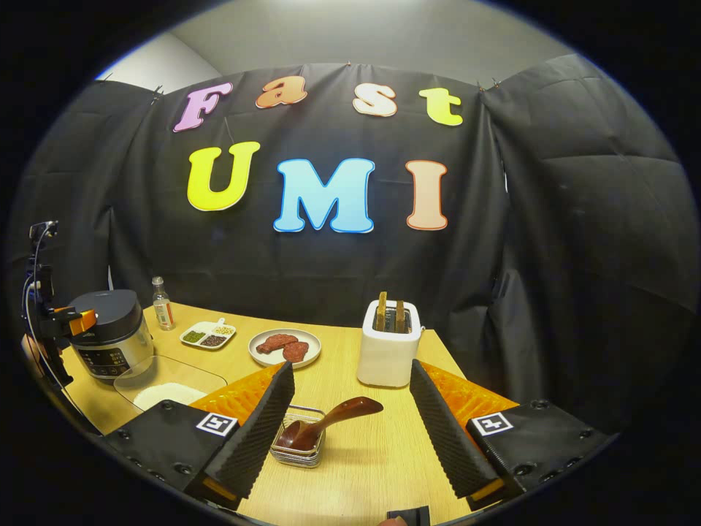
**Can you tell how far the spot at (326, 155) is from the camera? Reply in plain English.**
It's about 31.2 inches away.

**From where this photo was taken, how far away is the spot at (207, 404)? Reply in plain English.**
2.9 inches or so.

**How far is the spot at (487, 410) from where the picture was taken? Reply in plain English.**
The camera is 2.7 inches from the spot at (487, 410).

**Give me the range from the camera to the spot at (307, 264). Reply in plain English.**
33.2 inches.

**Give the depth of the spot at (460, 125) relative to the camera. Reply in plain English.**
Maybe 30.6 inches.

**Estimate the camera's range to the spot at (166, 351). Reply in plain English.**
Close to 18.7 inches.

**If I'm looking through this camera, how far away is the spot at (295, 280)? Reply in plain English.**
The camera is 33.4 inches from the spot at (295, 280).

